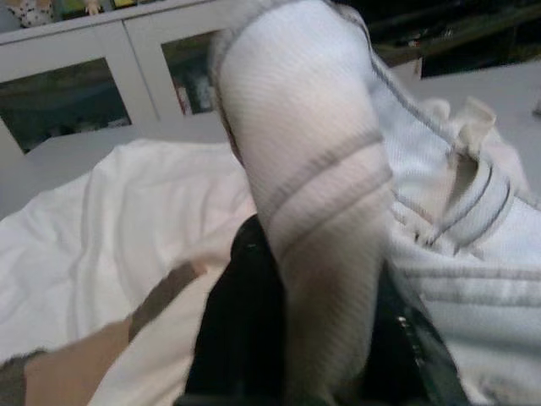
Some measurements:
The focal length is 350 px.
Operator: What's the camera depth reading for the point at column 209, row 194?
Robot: Its depth is about 363 mm.
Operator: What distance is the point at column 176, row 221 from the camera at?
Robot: It's 337 mm away.
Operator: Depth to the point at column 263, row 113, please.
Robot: The camera is 63 mm from the point at column 263, row 113.
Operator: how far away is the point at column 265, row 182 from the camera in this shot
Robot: Estimated at 64 mm.
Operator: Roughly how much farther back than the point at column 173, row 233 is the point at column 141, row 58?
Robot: Close to 519 mm.
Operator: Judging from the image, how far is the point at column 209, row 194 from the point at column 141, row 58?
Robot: approx 650 mm
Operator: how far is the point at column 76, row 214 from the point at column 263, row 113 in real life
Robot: Roughly 373 mm in a straight line.
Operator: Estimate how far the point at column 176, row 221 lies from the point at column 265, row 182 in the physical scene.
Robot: Looks like 291 mm.
